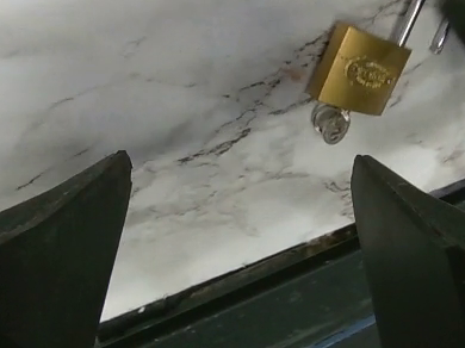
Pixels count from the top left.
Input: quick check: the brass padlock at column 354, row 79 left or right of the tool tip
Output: right
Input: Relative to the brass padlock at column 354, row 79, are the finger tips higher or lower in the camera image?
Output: lower
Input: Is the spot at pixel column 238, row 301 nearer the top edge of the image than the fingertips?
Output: no
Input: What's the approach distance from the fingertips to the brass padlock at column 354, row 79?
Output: 4 cm
